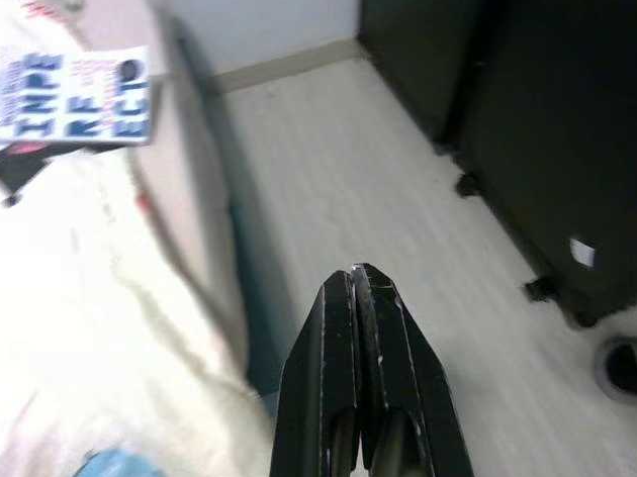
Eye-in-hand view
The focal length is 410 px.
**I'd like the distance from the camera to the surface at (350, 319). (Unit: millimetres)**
79 mm

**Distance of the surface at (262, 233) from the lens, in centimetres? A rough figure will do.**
95 cm

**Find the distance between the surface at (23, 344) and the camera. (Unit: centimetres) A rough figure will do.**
39 cm

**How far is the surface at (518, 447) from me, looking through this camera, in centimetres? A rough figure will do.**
71 cm

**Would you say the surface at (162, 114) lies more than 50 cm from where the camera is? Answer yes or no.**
yes

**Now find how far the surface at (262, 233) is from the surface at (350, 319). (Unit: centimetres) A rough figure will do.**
88 cm

